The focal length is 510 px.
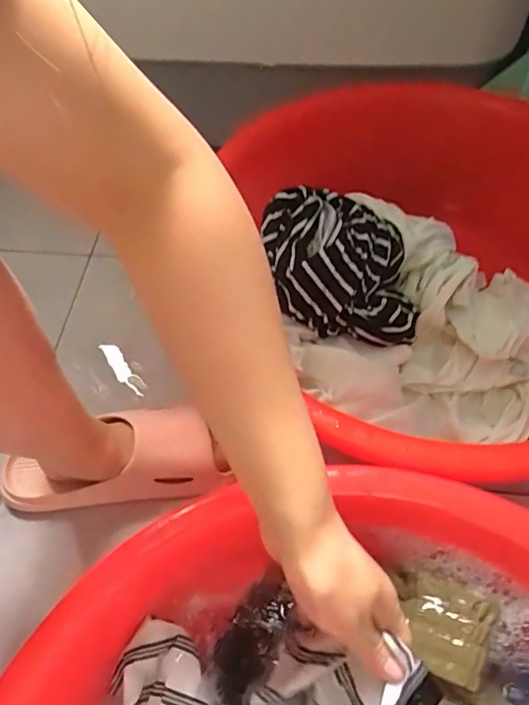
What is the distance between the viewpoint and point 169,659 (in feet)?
1.185

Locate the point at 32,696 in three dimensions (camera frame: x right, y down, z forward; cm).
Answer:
(-16.2, 24.0, 34.2)

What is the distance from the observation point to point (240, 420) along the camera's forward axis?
0.282m

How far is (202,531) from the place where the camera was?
380 millimetres

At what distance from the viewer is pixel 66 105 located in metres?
0.211

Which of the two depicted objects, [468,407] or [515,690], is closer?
[515,690]

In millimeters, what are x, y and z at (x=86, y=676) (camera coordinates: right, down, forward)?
(-129, 236, 359)

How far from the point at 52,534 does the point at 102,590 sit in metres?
0.201

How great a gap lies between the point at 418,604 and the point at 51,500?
37.7 cm

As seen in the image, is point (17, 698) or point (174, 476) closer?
point (17, 698)

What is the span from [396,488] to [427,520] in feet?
0.116

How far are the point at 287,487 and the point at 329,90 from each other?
56.1 centimetres

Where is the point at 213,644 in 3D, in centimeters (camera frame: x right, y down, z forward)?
(-3.8, 21.8, 36.9)

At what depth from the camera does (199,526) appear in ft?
1.245

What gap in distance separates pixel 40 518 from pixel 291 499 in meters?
0.381

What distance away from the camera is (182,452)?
0.532 metres

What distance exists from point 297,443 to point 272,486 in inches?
1.12

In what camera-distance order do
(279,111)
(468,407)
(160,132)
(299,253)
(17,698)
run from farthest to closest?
1. (279,111)
2. (468,407)
3. (299,253)
4. (17,698)
5. (160,132)

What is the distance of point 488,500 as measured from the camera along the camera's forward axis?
14.66 inches

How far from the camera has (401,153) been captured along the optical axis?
715mm

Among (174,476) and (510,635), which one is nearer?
(510,635)

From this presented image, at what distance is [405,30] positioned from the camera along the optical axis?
0.377 m

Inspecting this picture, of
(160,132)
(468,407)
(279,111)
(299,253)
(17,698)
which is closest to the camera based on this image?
(160,132)
